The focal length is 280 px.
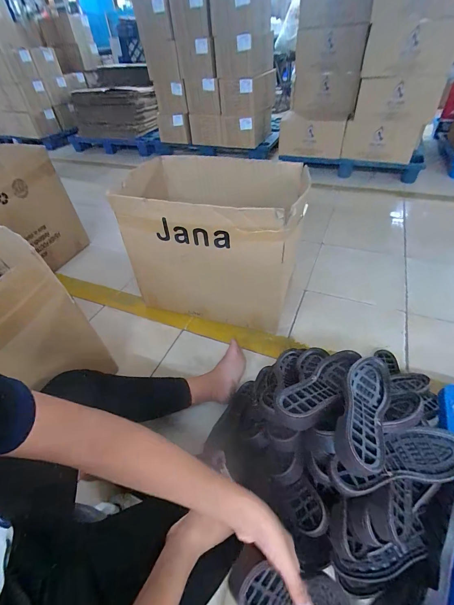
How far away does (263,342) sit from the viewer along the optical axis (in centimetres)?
108.4

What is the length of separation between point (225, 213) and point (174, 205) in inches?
6.29

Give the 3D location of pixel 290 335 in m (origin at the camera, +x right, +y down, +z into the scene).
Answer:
(0.251, 0.129, 1.119)

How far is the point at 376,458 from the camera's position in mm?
436

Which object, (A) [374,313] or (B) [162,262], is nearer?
(B) [162,262]

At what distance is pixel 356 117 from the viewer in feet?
5.79

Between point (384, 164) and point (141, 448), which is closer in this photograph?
point (141, 448)

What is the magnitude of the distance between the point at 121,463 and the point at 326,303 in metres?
1.02

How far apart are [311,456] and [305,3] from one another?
228.8 cm

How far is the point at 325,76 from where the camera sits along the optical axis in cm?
174.5

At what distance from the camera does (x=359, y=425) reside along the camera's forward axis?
18.47 inches

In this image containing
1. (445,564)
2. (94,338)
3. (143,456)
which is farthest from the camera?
(94,338)

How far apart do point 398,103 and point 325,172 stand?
538 millimetres

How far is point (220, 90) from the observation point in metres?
2.02

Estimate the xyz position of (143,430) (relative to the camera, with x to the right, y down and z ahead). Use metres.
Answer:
(-0.112, 0.172, 0.381)

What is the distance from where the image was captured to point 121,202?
888mm

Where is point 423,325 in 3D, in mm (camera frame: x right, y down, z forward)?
(756, 88, 1093)

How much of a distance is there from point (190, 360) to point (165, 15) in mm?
2152

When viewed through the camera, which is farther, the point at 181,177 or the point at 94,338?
the point at 181,177

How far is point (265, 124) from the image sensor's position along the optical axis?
2.21 m

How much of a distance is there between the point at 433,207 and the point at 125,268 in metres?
1.87

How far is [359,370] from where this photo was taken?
1.891ft

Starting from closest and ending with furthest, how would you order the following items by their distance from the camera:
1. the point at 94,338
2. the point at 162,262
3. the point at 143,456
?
the point at 143,456 < the point at 94,338 < the point at 162,262
